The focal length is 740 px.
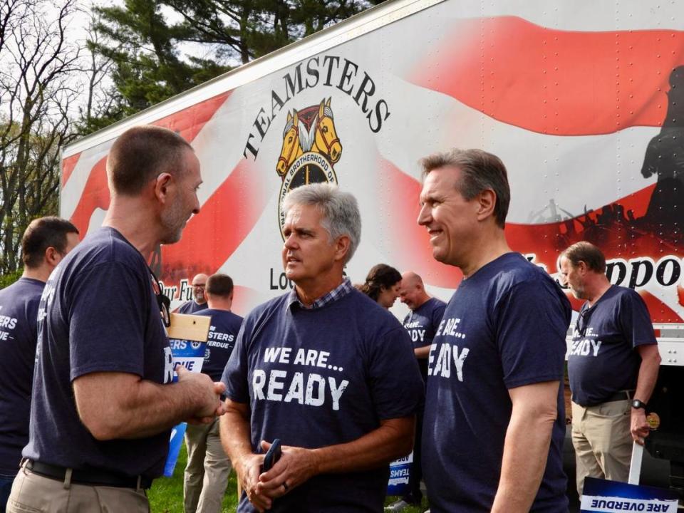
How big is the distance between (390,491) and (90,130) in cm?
2467

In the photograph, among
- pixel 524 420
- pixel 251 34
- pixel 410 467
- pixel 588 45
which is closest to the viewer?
pixel 524 420

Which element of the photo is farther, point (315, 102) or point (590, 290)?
point (315, 102)

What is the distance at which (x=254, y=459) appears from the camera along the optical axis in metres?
2.41

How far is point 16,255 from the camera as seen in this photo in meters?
30.0

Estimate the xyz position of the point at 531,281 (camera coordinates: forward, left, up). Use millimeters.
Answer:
(2041, -521, -67)

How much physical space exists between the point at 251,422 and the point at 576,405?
314 centimetres

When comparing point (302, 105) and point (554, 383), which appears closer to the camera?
point (554, 383)

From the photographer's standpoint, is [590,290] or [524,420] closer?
[524,420]

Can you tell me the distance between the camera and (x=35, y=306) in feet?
11.3

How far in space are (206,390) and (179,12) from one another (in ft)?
80.5

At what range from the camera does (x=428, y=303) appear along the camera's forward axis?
5465 millimetres

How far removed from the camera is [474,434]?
2088 millimetres

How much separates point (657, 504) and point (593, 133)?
1919 mm

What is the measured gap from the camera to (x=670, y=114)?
364cm

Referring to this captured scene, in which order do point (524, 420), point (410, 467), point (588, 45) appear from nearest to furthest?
point (524, 420) < point (588, 45) < point (410, 467)

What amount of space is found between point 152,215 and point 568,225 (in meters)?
2.62

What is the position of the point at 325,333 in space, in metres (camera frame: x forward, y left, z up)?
(2.53, 0.05, -0.26)

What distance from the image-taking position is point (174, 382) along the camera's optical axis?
220 centimetres

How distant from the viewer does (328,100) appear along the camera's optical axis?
5910 mm

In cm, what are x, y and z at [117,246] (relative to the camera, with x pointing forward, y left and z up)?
(206, 62, 3)

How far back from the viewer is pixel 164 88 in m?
24.3

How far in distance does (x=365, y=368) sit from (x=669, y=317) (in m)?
1.99
